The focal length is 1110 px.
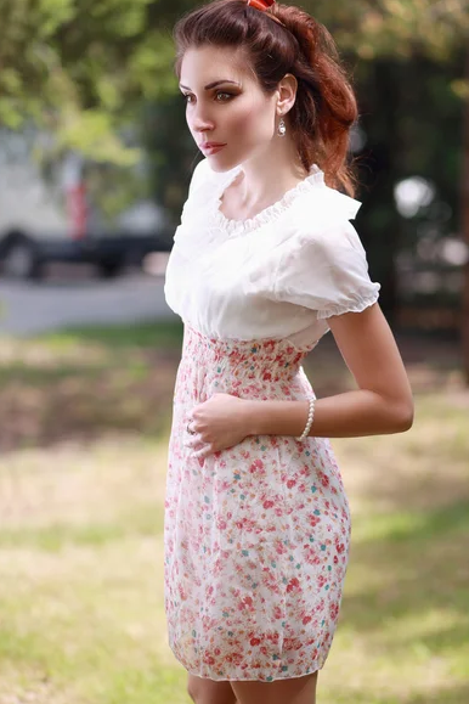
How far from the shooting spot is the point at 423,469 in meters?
9.23

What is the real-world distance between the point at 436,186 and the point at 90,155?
8074 mm

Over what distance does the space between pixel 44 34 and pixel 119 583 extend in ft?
10.6

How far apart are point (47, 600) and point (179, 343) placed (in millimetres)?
10295

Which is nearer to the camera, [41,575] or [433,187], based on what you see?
[41,575]

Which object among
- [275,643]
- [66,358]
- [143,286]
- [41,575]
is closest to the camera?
[275,643]

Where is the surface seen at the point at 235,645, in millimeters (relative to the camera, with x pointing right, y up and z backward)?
(1, -580, -2199)

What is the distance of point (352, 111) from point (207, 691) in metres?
1.29

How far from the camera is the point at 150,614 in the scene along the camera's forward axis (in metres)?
5.63

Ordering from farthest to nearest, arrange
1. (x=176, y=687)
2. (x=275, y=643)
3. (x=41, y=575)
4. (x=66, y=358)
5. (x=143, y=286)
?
(x=143, y=286) > (x=66, y=358) > (x=41, y=575) > (x=176, y=687) > (x=275, y=643)

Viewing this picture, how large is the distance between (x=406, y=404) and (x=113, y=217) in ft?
38.6

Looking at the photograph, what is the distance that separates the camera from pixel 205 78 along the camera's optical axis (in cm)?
216

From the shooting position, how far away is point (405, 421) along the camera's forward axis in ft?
7.19

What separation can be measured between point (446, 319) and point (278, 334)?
15.3 m

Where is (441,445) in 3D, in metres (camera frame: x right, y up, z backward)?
(1.86, -0.84, -9.97)

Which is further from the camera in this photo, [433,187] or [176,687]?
[433,187]

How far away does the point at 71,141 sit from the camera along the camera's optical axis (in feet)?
25.8

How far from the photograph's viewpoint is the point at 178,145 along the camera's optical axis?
638 inches

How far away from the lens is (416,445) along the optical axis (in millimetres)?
9975

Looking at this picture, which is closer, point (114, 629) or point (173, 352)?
point (114, 629)

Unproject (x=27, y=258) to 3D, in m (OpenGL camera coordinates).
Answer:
(-4.39, 1.98, -23.49)

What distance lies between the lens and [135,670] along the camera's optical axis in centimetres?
445

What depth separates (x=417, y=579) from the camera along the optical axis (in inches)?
257
